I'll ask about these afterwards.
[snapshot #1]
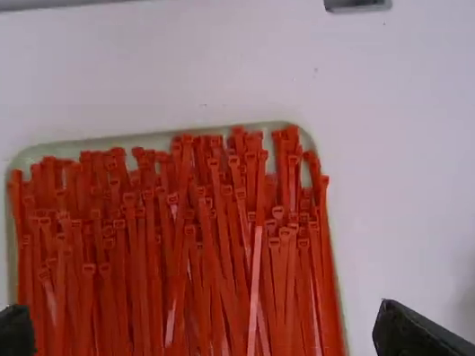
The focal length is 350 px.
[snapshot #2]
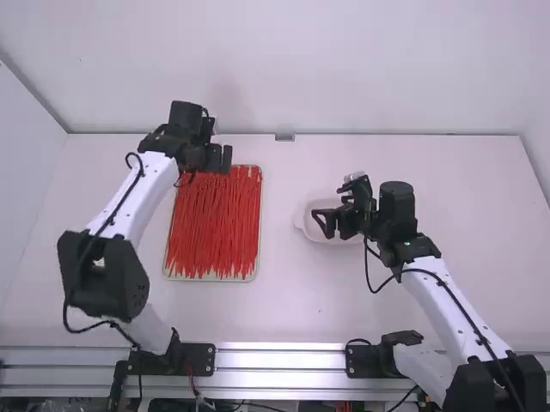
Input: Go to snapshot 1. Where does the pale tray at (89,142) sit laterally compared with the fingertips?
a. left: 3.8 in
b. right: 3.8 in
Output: a.
